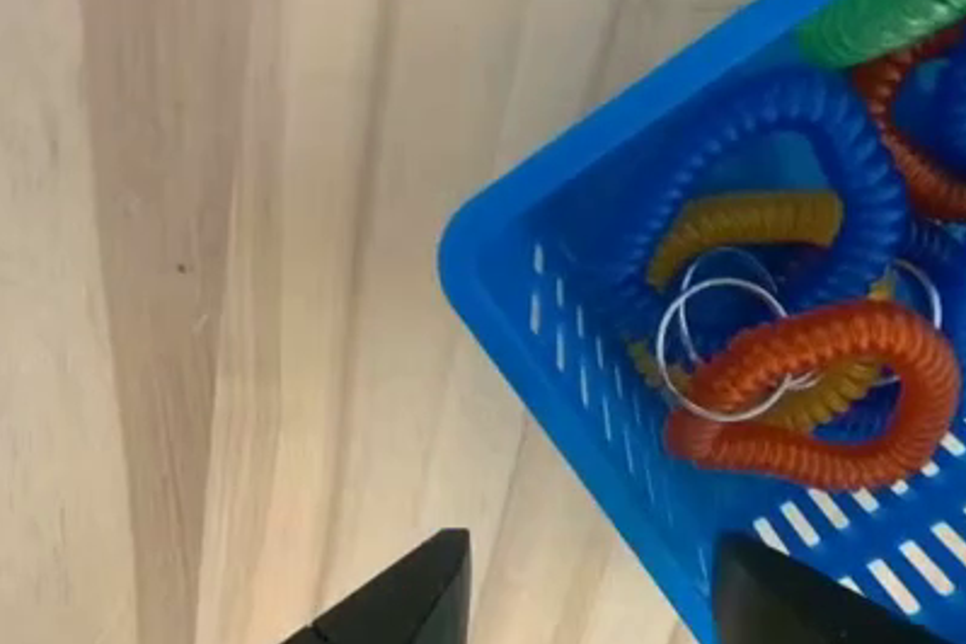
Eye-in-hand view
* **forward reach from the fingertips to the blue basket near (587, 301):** 5 cm
